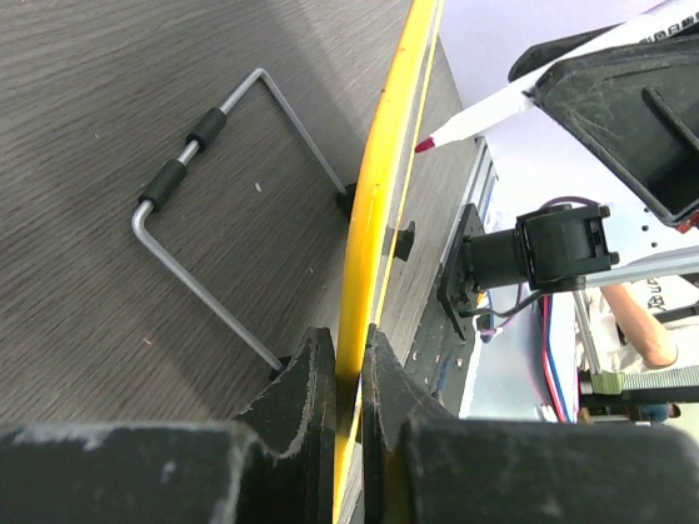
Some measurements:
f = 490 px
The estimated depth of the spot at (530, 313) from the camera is 848 millimetres.
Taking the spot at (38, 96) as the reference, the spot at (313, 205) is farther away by 144 millimetres.
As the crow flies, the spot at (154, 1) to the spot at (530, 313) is 764 millimetres.
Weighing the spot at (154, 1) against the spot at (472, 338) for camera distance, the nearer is the spot at (154, 1).
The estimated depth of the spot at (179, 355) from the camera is 211 millimetres.
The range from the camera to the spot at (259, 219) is 276 millimetres.
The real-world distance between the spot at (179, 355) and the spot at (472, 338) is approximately 397 millimetres.
